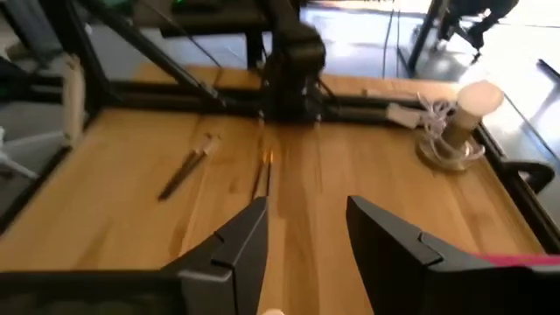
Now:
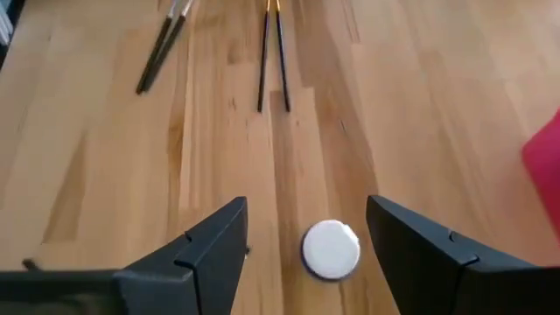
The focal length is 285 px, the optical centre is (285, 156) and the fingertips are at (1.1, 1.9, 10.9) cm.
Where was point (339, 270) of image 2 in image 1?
out of view
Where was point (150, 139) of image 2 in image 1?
[159, 237]
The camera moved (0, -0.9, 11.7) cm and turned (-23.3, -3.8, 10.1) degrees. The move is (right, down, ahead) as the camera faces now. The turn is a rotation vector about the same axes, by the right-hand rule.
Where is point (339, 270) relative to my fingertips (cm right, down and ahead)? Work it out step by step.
In image 1: out of view, so can't triangulate
Depth by eye ~ 13.3 cm
Right of the camera = (x - centre x) * depth / focal length = (339 - 285) * 13.3 / 285 = 2.5 cm
Down from the camera = (y - centre y) * depth / focal length = (270 - 156) * 13.3 / 285 = 5.3 cm
Offset = (right, down, depth) - fingertips = (2.5, 5.3, 13.3) - (1.1, 1.9, 10.9) = (1.4, 3.4, 2.4) cm
Between the fingers? no
